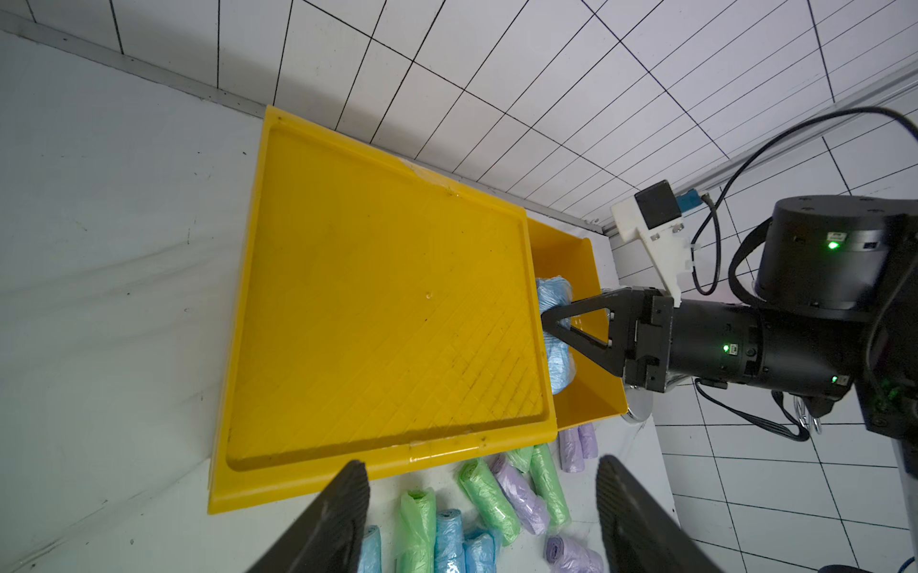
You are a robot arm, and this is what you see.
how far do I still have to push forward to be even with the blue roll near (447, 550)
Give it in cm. 13.1
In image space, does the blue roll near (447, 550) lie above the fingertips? no
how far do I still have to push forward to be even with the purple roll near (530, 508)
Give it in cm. 20.1
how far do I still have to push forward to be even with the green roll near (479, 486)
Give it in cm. 19.1
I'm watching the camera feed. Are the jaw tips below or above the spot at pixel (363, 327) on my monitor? below
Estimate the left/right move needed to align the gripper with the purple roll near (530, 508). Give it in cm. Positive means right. 7.7
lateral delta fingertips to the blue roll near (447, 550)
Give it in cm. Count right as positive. -2.9
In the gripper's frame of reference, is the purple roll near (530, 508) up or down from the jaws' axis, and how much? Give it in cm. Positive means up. -36.0
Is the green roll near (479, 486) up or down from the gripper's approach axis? down
